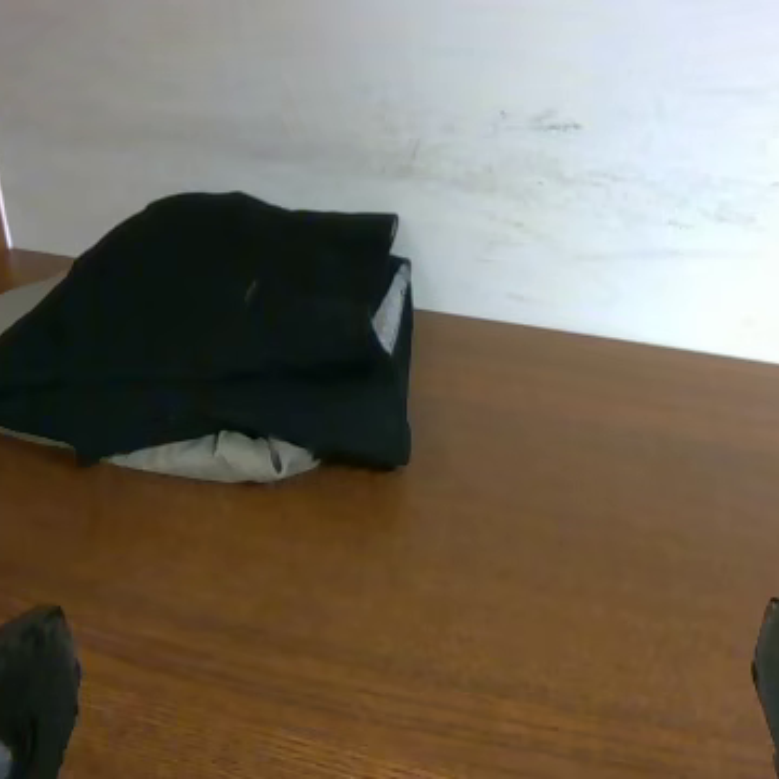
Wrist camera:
How far forward, along the gripper's axis, is the dark garment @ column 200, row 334 from the tips of the jaws? Use centimetres. No need to be exact.
Answer: 35 centimetres.
Please say whether the dark garment lies to the right of the robot's hand.
Answer: No.
